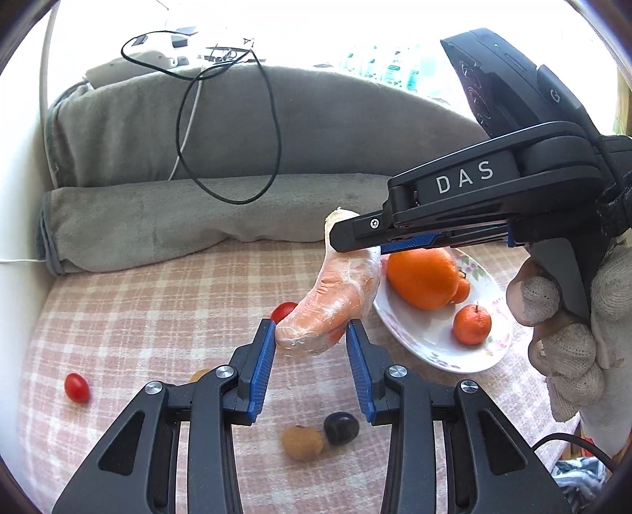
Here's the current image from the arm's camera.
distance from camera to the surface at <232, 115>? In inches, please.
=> approximately 8.5 in
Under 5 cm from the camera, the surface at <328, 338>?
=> no
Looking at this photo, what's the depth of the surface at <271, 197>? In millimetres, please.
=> approximately 243 mm
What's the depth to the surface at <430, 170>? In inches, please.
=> approximately 2.9 in
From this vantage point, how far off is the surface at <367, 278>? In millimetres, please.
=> approximately 135 mm
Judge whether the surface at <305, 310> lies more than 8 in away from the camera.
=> no
